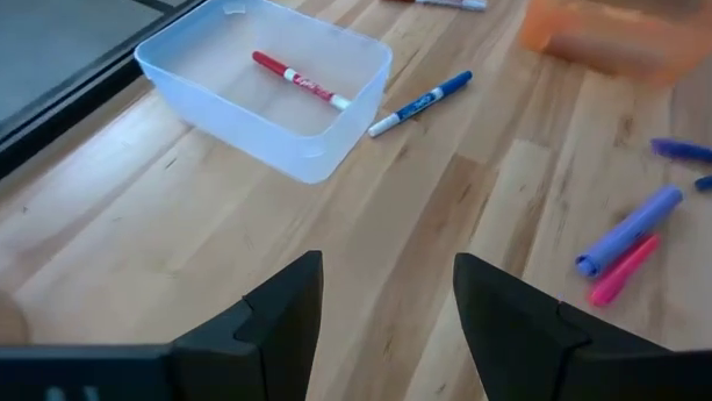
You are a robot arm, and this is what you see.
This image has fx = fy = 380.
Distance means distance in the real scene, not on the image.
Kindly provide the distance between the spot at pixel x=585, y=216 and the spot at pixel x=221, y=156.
31.6cm
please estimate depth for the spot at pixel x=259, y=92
37.9cm
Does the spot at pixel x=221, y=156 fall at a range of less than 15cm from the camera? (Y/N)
N
